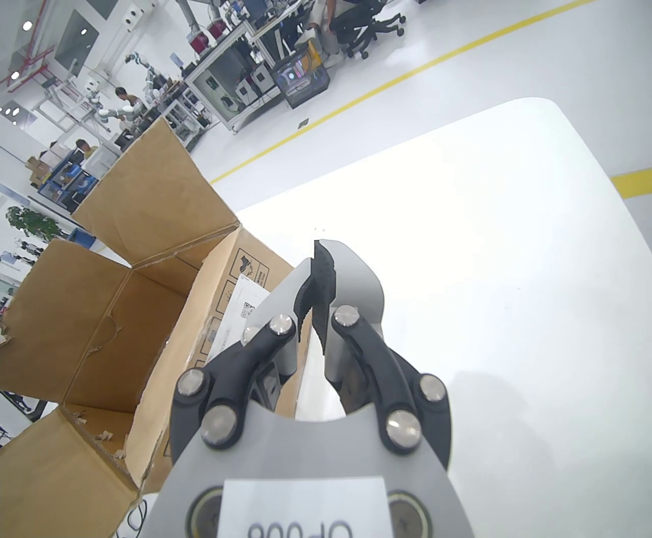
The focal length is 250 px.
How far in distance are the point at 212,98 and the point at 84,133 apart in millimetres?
3485

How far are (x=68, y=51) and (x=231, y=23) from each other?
431.2cm

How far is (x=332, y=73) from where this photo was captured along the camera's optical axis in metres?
2.606

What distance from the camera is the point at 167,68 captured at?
14.957ft

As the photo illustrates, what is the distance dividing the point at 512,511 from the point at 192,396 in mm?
250

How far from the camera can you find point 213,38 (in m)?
3.071

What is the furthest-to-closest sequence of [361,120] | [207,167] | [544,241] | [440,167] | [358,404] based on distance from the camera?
[207,167] > [361,120] > [440,167] > [544,241] > [358,404]

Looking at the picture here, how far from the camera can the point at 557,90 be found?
1.002m

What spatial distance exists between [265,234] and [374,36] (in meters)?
3.098

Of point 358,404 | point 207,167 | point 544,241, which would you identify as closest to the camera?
point 358,404

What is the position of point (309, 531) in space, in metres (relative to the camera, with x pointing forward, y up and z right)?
(0.042, -0.050, -0.002)

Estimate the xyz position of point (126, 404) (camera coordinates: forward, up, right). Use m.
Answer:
(0.372, -0.228, -0.306)

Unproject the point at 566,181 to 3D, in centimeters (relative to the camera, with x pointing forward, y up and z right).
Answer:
(24.8, 8.9, 27.5)

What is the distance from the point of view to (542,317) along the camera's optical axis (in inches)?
8.17

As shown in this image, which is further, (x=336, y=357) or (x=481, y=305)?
(x=481, y=305)

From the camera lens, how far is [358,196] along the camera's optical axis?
43.1 centimetres

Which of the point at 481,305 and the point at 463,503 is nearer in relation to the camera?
the point at 463,503

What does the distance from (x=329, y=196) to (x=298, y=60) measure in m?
2.655

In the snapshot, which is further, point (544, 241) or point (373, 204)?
point (373, 204)

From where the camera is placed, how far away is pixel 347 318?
83mm

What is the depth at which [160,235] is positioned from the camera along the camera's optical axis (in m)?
0.313

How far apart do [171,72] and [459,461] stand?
660.4cm

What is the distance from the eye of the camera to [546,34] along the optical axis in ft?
3.932
